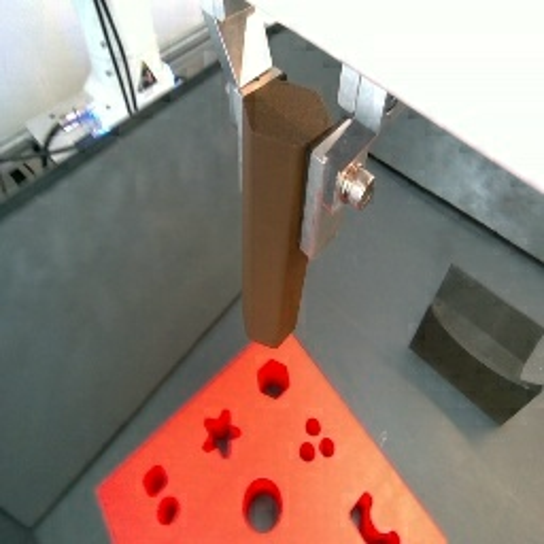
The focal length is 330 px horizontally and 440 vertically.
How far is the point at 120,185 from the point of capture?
0.387 m

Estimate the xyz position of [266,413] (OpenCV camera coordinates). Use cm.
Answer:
(0.1, 10.9, 34.8)

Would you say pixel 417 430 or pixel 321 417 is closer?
pixel 321 417

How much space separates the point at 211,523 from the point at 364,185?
28.5 centimetres

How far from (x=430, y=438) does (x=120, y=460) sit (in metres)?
0.357

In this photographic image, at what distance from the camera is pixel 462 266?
0.498m

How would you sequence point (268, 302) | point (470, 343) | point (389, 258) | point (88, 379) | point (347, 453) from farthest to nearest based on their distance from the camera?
point (389, 258)
point (470, 343)
point (88, 379)
point (347, 453)
point (268, 302)

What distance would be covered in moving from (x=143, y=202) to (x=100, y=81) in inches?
10.04

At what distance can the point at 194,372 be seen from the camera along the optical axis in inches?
16.74

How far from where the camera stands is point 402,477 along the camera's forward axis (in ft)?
1.190

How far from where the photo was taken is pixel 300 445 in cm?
33.3

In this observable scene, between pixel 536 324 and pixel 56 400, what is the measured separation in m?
0.564

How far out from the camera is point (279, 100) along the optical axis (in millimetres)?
124

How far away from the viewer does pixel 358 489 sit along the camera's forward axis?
31.2 cm

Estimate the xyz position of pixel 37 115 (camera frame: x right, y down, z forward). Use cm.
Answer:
(-49.7, -25.9, 71.8)

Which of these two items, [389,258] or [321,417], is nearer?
[321,417]

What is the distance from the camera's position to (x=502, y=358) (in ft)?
1.375

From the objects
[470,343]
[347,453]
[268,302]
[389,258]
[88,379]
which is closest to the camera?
[268,302]

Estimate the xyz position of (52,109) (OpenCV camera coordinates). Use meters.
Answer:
(-0.444, -0.258, 0.685)

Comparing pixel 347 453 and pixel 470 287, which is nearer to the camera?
pixel 347 453

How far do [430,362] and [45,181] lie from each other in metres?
0.475

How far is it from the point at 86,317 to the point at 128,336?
0.049 meters

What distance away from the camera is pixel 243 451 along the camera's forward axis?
0.330 meters
